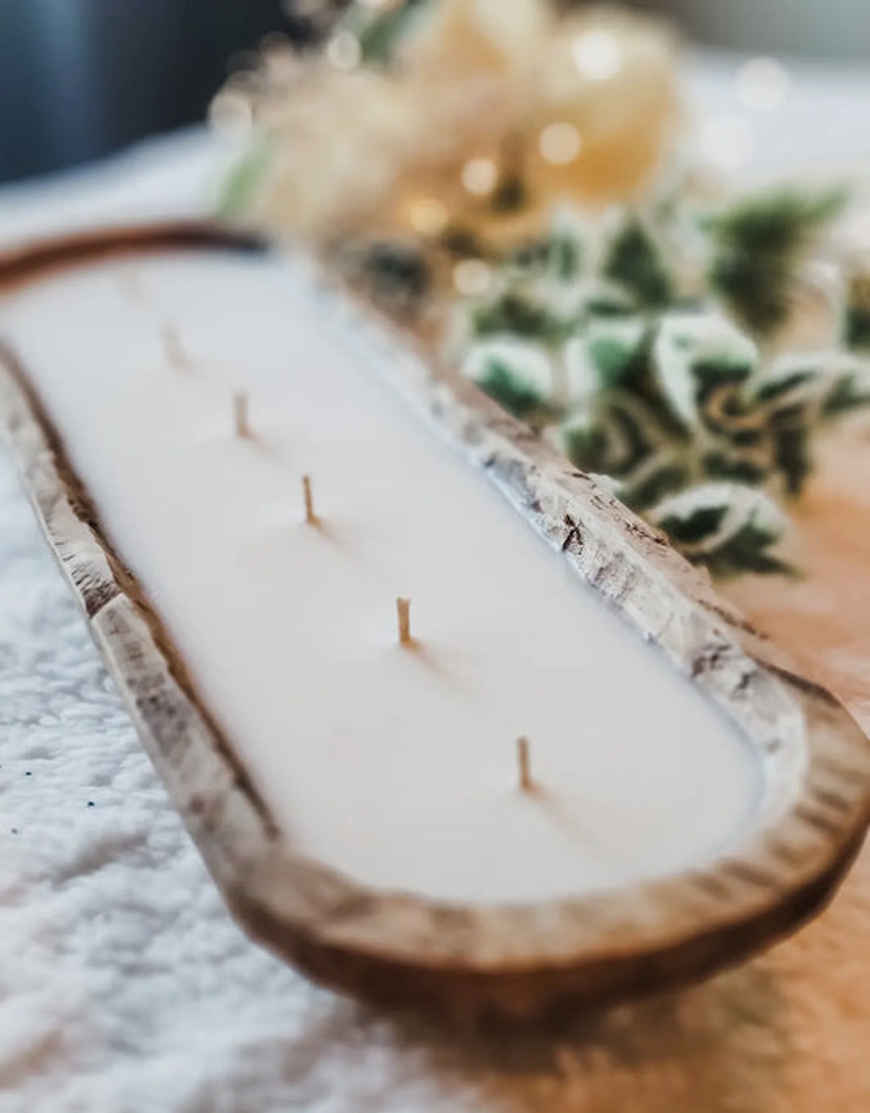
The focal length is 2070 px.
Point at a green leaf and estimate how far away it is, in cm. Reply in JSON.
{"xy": [766, 250], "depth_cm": 83.2}
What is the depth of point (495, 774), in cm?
58.0
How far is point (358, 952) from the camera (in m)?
0.518
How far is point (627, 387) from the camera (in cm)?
75.3
